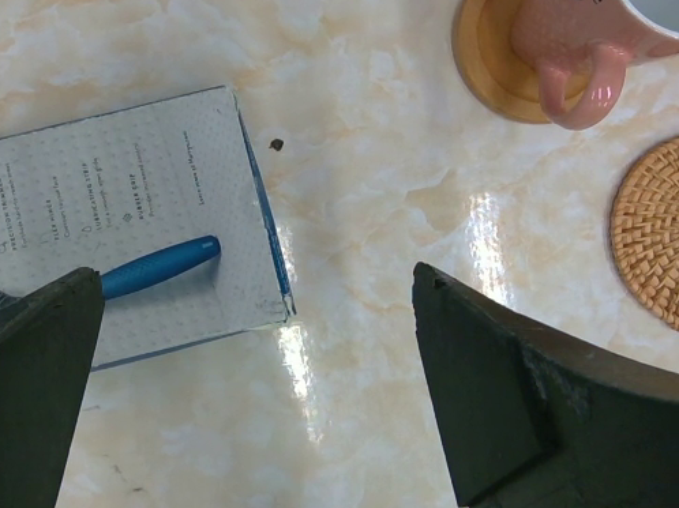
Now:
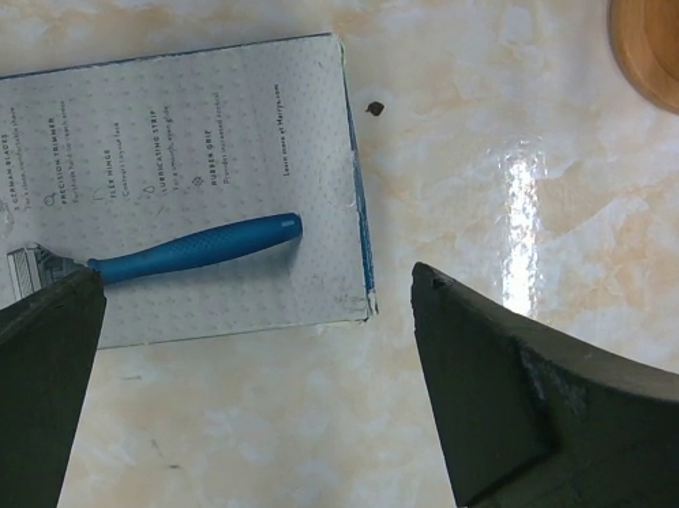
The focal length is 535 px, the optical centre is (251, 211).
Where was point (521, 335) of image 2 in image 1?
on the gripper
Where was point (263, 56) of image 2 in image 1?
[171, 109]
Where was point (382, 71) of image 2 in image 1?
[278, 114]
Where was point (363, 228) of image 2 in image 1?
[272, 241]
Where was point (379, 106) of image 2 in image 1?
[280, 142]
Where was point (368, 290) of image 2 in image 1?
[284, 295]
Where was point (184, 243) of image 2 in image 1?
[121, 271]
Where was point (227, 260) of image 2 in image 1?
[159, 283]
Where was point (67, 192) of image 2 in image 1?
[16, 239]
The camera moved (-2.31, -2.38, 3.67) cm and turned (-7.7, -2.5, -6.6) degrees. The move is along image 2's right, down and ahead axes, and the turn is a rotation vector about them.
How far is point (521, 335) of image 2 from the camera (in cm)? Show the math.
Same point in image 1: it moves with the camera, so can't triangulate
Depth ≈ 9.3 cm
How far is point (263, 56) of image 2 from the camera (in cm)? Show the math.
Same point in image 1: (171, 109)
Lens distortion: small
With the camera's turn undone = (171, 109) rotated by (7.7, 2.5, 6.6) degrees = (209, 25)
Shift in x = 209 - 263 = -54 px
Pixels from centre = 209 - 251 = -42 px
Depth = (focal length × move right - pixels from centre × move ahead) / shift = (535 × (-2.31) - (-42) × 3.67) / (-54) = (-1235.85 - (-154.14)) / (-54) = -1081.71 / (-54) = 20.0 cm
